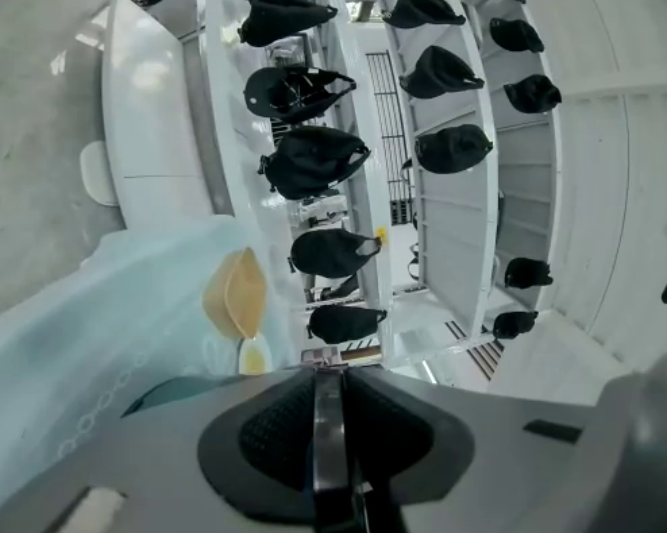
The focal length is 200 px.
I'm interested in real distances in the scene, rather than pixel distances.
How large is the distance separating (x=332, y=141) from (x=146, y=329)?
527mm

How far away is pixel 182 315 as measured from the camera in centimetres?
22.3

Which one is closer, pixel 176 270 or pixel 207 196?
pixel 176 270

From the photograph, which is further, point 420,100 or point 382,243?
point 420,100

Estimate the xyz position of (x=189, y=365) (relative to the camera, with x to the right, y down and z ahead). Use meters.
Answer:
(-0.180, 0.125, 0.208)

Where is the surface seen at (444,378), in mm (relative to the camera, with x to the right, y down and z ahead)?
(2341, 2344, 3664)

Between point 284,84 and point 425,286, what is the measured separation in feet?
4.469

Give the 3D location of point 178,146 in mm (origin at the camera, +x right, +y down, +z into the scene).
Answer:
(-781, -614, 790)

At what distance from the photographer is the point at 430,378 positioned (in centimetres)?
401.1

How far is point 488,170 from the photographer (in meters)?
0.555

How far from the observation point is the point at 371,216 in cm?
59.6

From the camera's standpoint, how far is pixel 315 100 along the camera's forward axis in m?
0.465

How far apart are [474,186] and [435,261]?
1.876ft

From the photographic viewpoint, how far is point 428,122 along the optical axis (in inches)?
33.68

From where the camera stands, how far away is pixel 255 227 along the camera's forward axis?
586mm

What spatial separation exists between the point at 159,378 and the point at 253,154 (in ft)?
2.328

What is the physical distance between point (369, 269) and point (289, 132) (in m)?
0.530

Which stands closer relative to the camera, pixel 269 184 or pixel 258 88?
pixel 258 88

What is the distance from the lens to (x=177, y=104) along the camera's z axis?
737 mm

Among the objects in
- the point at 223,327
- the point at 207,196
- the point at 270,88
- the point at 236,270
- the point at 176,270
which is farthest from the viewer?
the point at 207,196

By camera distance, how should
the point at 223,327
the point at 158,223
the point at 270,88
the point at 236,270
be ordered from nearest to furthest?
the point at 223,327 → the point at 236,270 → the point at 270,88 → the point at 158,223

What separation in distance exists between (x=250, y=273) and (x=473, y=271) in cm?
84.5

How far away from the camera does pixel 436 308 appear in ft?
3.967
